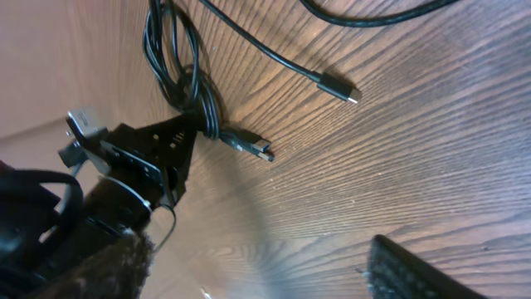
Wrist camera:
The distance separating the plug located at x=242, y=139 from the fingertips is twenty centimetres.
